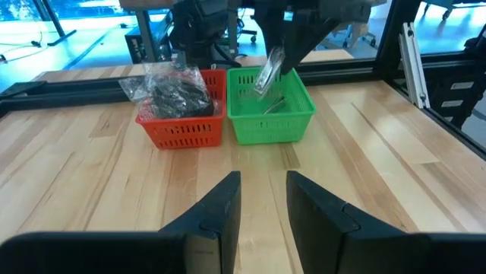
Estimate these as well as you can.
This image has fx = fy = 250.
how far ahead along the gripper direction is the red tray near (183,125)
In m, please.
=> Something like 0.205m.
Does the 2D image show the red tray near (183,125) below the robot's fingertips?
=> No.
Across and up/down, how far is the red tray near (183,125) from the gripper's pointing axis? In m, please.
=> Move the gripper 0.089m to the left and 0.036m down.
